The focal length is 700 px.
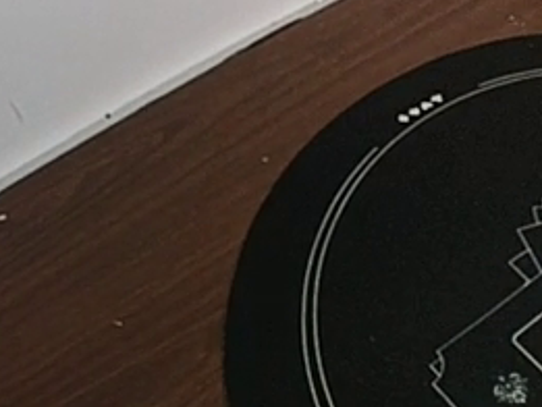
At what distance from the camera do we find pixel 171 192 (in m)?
0.492

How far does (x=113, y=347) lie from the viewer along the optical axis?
0.404 m

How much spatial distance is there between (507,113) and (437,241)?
128mm

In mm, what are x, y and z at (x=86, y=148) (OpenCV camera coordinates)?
(-149, -45, 549)

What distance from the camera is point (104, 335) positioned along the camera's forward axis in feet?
1.351

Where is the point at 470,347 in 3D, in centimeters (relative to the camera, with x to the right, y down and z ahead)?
(10.7, 7.5, 35.8)

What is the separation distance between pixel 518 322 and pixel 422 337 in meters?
0.054

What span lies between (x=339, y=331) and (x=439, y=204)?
0.110 m

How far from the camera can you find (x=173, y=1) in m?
0.576

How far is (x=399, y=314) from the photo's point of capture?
0.382 meters

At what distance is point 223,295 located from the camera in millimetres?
418

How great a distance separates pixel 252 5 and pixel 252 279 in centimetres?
30.3

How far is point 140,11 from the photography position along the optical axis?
1.844 feet

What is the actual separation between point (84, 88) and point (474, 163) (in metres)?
0.322

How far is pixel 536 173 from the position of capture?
1.428ft

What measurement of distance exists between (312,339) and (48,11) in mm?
330

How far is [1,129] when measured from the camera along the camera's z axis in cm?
54.5

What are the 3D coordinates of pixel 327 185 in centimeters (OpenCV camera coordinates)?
(3.7, -1.2, 46.3)
